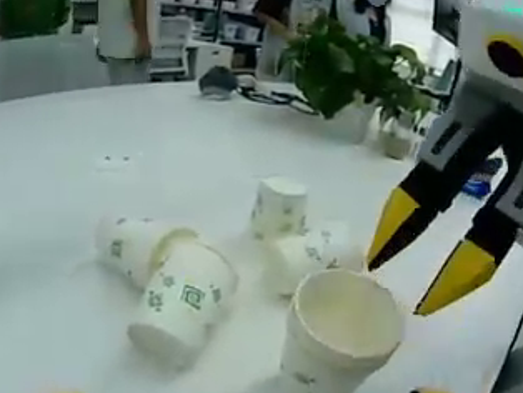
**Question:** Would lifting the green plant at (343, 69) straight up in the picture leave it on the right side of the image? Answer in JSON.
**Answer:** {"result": "yes"}

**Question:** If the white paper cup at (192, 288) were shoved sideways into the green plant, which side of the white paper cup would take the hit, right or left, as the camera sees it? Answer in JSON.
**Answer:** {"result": "right"}

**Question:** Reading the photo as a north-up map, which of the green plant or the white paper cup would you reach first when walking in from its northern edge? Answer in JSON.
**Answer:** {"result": "the green plant"}

